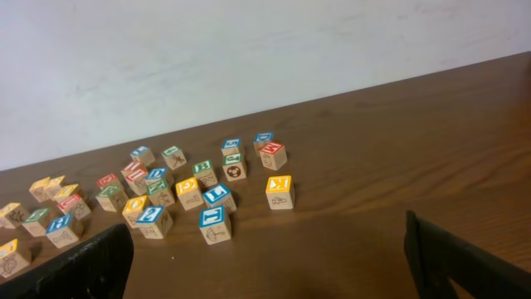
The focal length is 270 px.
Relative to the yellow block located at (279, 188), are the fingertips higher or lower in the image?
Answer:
lower
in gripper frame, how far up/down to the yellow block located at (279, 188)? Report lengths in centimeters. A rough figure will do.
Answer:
11 centimeters down
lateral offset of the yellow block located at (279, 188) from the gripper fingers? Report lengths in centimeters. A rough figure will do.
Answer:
2 centimeters right
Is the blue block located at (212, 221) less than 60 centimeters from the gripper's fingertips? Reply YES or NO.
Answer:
YES
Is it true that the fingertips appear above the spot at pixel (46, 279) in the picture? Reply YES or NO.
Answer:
YES
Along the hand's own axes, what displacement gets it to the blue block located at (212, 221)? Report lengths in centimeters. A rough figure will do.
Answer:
6 centimeters left / 13 centimeters down / 17 centimeters forward
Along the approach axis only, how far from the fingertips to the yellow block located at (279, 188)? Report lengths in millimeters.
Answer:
209 millimeters
